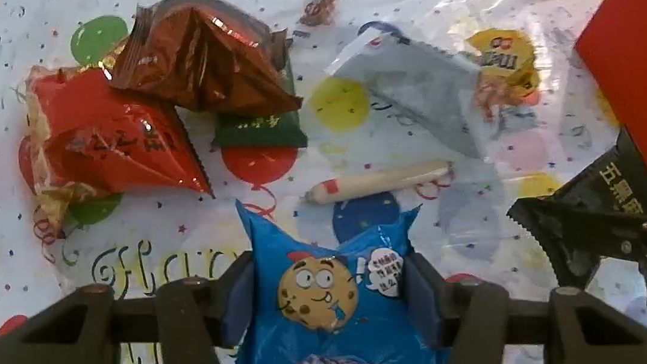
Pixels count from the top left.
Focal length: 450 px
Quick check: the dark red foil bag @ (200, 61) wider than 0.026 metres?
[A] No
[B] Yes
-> [B]
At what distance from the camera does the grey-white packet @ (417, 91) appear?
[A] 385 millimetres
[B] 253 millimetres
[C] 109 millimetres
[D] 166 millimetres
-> [B]
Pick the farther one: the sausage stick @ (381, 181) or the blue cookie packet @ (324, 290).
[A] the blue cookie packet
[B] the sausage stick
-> [B]
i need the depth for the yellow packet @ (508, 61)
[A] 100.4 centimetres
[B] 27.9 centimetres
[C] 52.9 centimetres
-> [B]
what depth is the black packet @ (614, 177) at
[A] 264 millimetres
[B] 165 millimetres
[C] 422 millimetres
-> [B]
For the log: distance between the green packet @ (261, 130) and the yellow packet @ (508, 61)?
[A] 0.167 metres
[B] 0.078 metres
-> [A]
